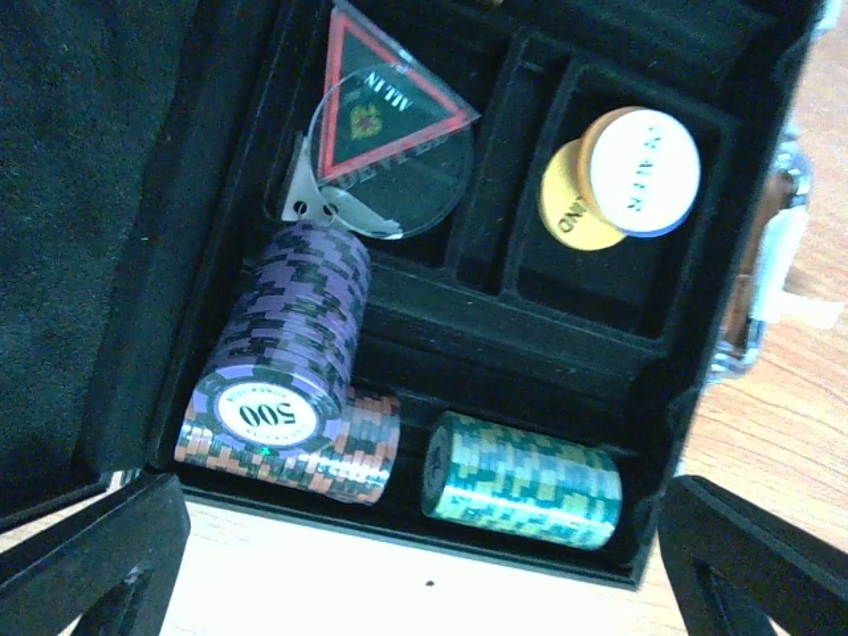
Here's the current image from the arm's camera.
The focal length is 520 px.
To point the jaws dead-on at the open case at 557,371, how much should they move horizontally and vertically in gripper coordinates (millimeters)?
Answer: Shift 59 mm right and 44 mm down.
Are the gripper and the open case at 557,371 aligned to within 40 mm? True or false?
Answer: False.
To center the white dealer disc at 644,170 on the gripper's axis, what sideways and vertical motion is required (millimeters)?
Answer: It's 88 mm right and 40 mm up.
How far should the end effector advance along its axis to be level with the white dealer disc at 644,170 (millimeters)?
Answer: It's 139 mm.
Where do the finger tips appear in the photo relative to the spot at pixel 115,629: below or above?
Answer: In the photo, the finger tips are above the spot at pixel 115,629.
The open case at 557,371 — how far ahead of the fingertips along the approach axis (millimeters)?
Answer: 124 mm from the fingertips.
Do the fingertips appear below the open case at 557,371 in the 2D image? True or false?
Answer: True.
